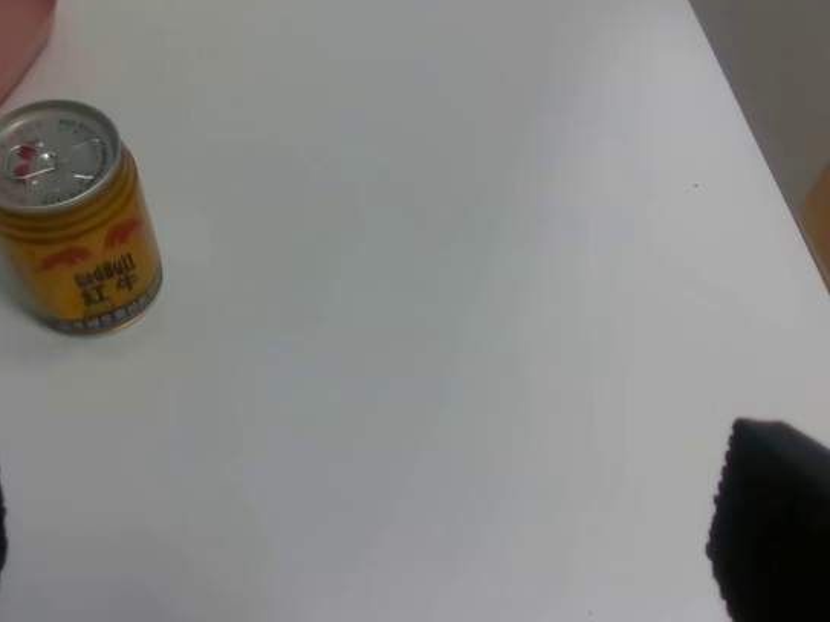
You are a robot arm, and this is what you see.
the can width, estimated	6 cm.
physical length of the can	11 cm.
distance camera to the can	37 cm.
